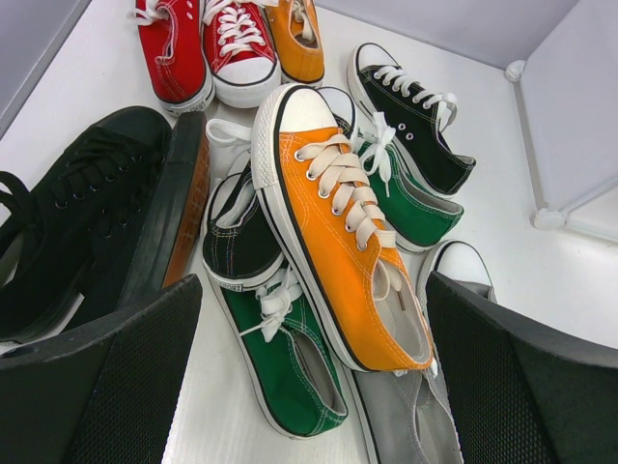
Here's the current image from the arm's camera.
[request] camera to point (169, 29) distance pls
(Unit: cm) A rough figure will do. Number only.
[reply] 40
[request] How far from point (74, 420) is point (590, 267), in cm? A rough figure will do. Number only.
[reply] 62
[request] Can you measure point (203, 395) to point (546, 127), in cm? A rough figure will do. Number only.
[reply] 58
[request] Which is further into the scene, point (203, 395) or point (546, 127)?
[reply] point (546, 127)
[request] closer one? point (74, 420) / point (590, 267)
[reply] point (74, 420)
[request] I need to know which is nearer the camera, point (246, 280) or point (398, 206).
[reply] point (246, 280)
